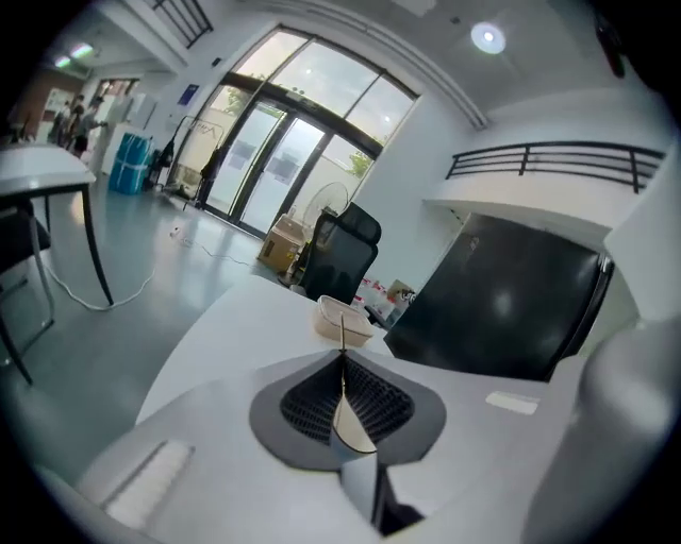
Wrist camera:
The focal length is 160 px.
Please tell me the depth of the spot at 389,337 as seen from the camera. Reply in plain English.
I'd say 0.45 m.
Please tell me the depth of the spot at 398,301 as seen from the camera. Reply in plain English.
I'd say 3.07 m.
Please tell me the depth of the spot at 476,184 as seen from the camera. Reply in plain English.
I'd say 1.80 m.
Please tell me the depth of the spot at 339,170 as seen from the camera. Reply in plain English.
I'd say 2.64 m.
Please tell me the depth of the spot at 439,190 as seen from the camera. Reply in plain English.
I'd say 2.46 m.
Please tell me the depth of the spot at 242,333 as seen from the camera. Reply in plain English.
I'd say 0.24 m.
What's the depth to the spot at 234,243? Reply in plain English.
Roughly 2.09 m.
